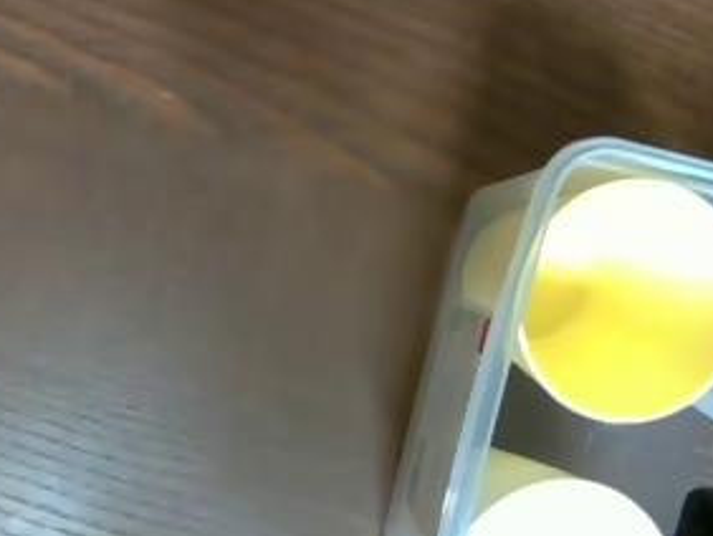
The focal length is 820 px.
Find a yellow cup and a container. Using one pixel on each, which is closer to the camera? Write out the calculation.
Yellow cup: at (633, 317), depth ~ 30.3 cm
Container: at (678, 453), depth ~ 35.2 cm
Compare the depths: 30.3 < 35.2
Closer to the camera: yellow cup
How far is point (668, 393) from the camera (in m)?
0.27
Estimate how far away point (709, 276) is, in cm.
26.5
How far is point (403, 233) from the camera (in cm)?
33.5
